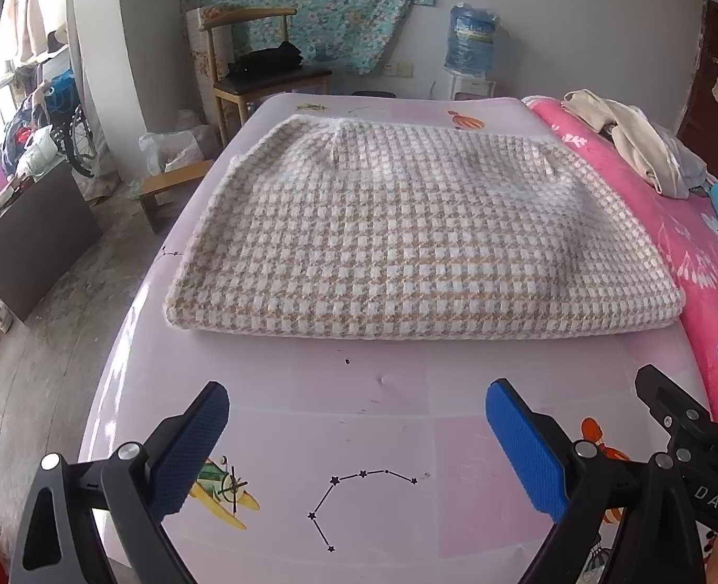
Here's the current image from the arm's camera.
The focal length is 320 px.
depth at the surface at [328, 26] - 1.28m
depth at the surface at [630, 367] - 0.21m
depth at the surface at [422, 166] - 0.28m
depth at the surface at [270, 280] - 0.22m
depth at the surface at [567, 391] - 0.21m
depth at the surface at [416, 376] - 0.22m
